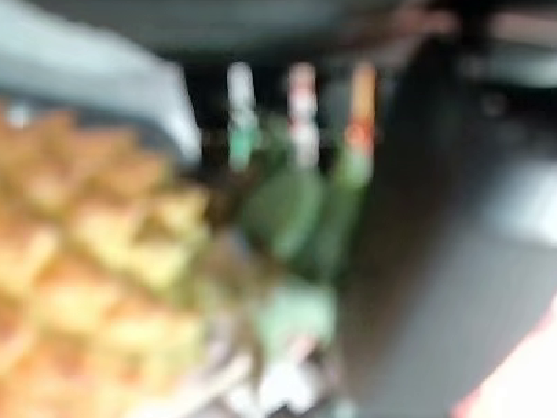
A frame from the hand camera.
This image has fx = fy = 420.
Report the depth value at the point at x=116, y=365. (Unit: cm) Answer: 10.1 centimetres
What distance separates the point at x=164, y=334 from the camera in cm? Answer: 10.7 centimetres
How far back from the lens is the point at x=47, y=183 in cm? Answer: 9.8 centimetres
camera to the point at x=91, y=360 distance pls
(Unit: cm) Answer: 9.8 centimetres
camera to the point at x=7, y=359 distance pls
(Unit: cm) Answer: 9.0 centimetres
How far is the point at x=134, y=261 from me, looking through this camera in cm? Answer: 10.3 centimetres
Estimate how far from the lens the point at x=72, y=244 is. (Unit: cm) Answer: 9.7 centimetres
